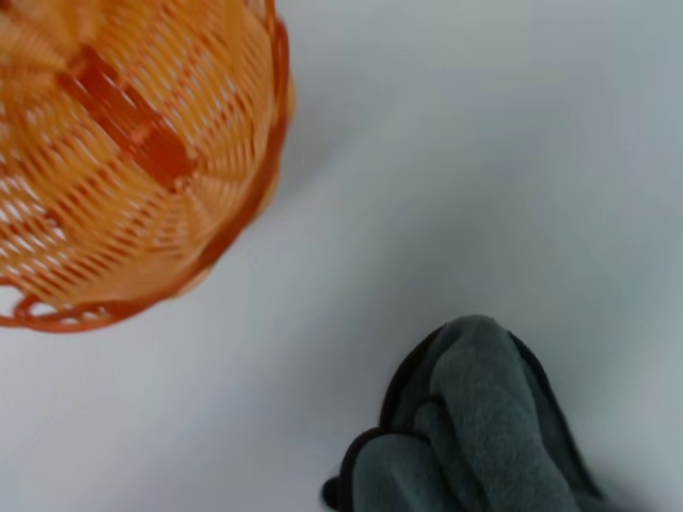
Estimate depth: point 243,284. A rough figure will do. In this image, the depth of point 243,284 is roughly 35 centimeters.
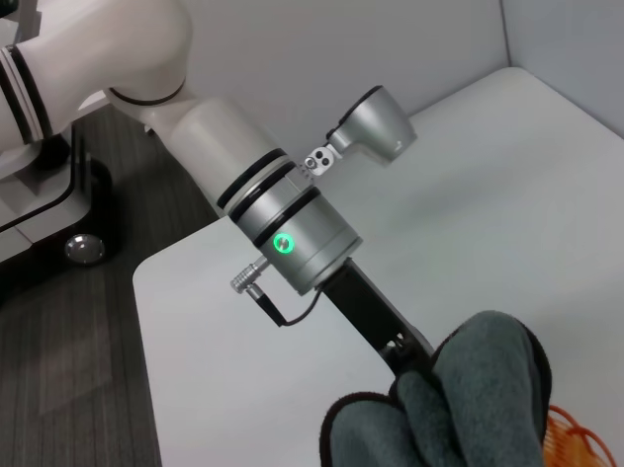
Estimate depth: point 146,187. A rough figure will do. In this image, the depth of point 146,187 is roughly 227 centimeters.
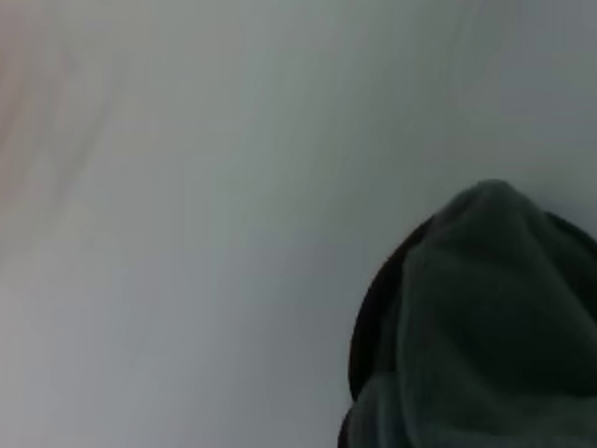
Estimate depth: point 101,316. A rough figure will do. In this image, the depth of point 101,316 is roughly 40 centimeters.
